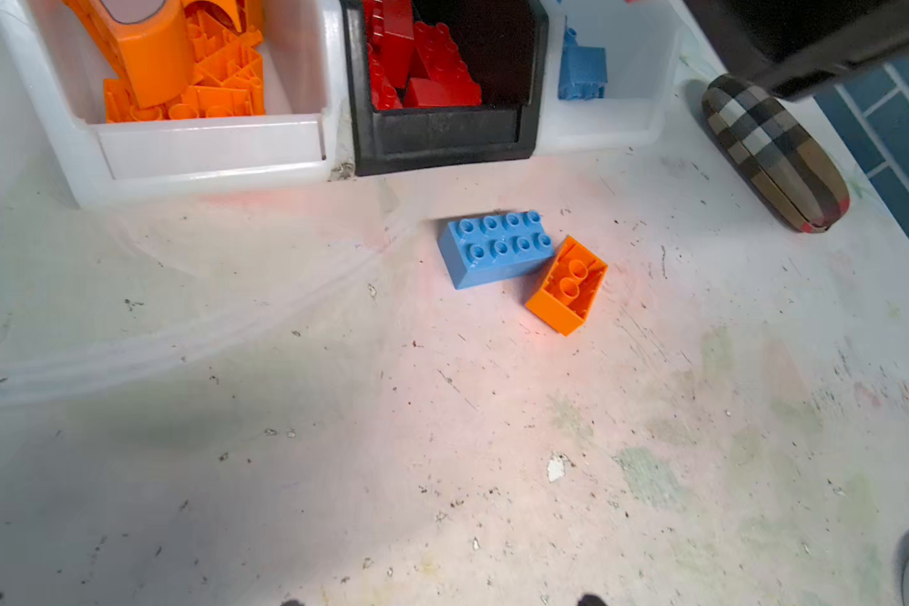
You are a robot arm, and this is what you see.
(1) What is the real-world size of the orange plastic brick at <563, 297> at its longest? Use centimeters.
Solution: I make the orange plastic brick at <563, 297> about 5.3 cm.
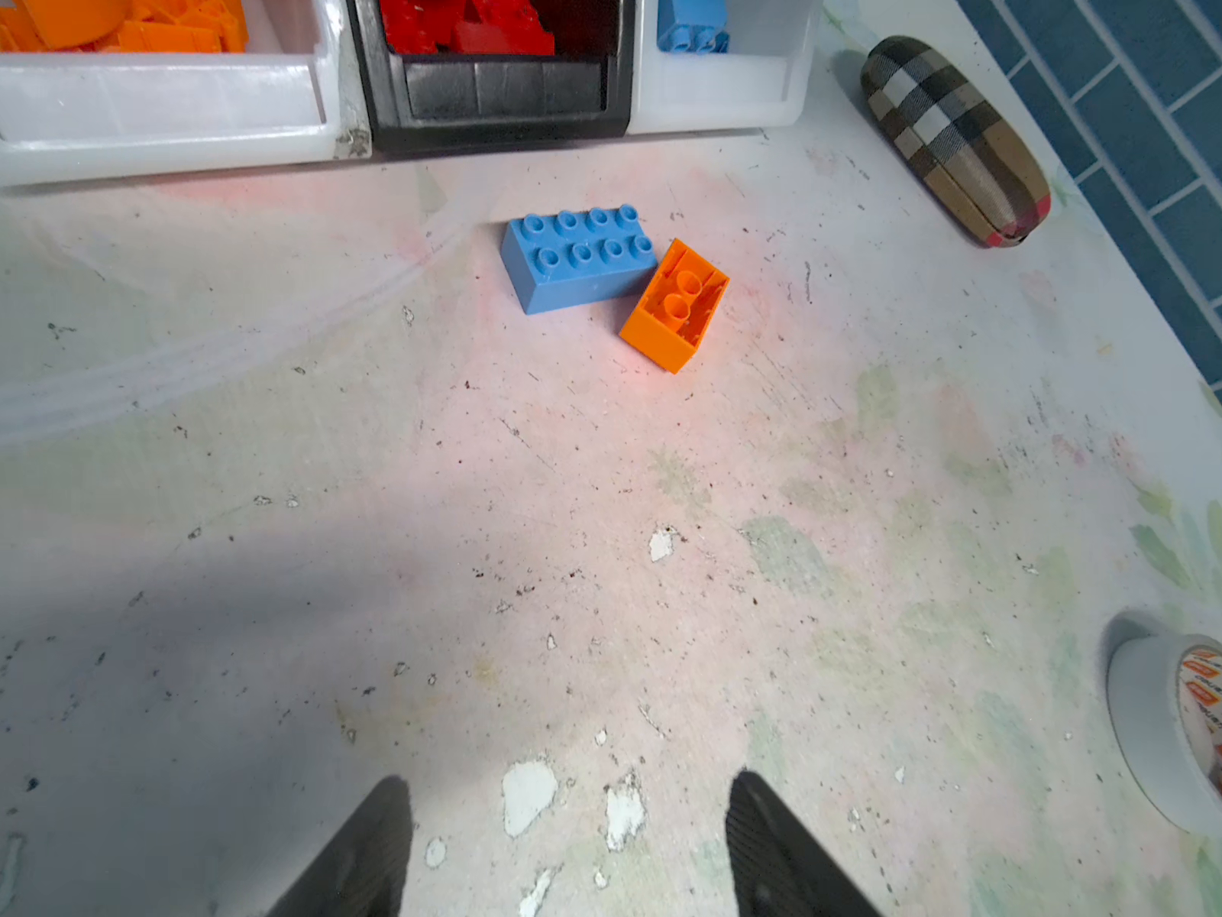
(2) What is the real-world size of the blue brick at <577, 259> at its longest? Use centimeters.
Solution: I make the blue brick at <577, 259> about 6.7 cm.
